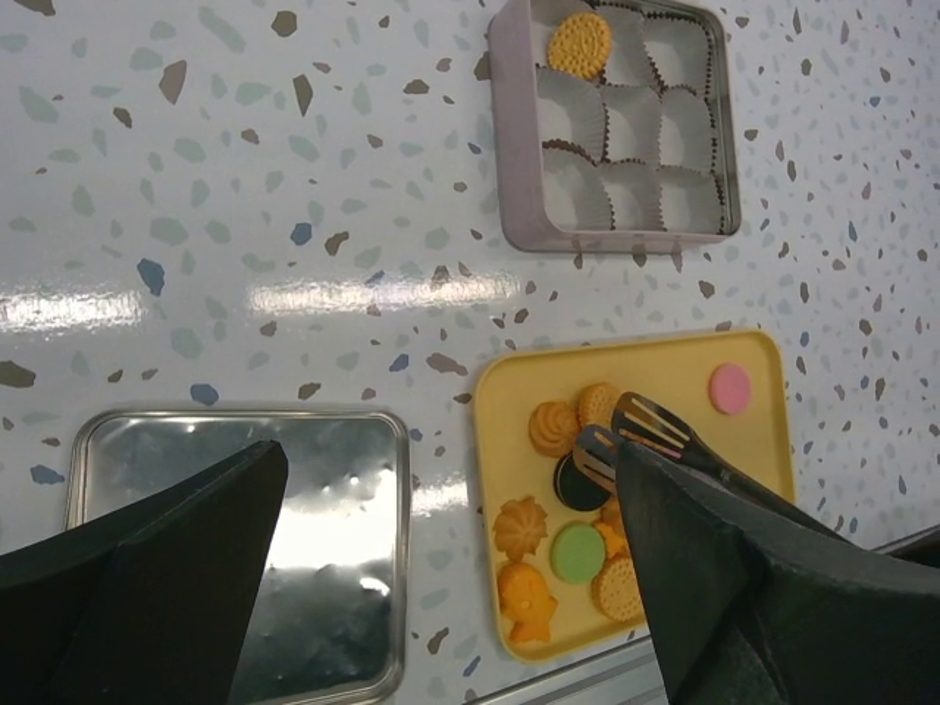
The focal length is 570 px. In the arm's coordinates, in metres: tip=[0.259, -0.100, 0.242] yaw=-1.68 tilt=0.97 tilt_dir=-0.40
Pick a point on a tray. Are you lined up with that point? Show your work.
Tray: at (664, 367)
Going straight down, the gripper lands at: (319, 419)
Error right in the image ≈ 0.277 m
Error up in the image ≈ 0.040 m
Image right, in the arm's axes = (cos(yaw), sin(yaw)) = (cos(-1.68), sin(-1.68)) = (-0.109, -0.994)
Image up, in the arm's axes = (-sin(yaw), cos(yaw)) = (0.994, -0.109)
Move = error right × image right + error up × image up = 0.277 × (-0.109, -0.994) + 0.040 × (0.994, -0.109) = (0.010, -0.280) m
Goal = tip + move = (0.259, -0.100) + (0.010, -0.280) = (0.269, -0.380) m
Distance to move = √(0.010² + (-0.280)²) = 0.280 m
Lined up (within 0.02 m)? 0.280 ≥ 0.02, so no
